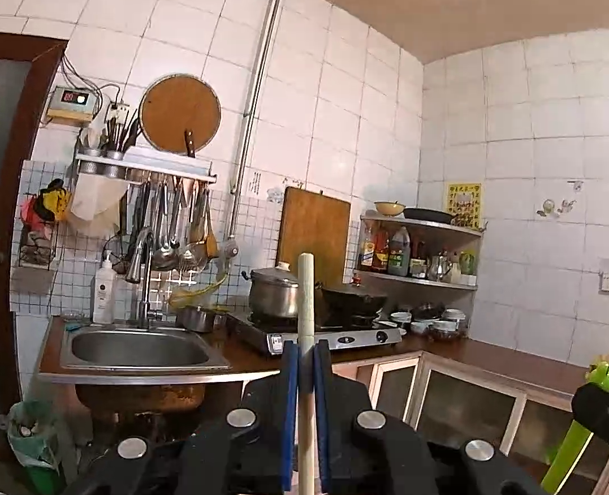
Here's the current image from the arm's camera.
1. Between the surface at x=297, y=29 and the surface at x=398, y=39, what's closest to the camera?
The surface at x=297, y=29
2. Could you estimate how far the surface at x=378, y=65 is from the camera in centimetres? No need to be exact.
Approx. 210 centimetres
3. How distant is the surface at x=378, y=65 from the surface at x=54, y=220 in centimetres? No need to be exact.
Approx. 208 centimetres
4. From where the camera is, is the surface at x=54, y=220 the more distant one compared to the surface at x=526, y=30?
No
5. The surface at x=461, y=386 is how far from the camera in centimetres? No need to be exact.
Approx. 135 centimetres
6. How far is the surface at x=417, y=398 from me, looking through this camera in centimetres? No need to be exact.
Approx. 150 centimetres
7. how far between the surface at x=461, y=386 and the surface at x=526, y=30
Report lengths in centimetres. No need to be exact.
Approx. 217 centimetres
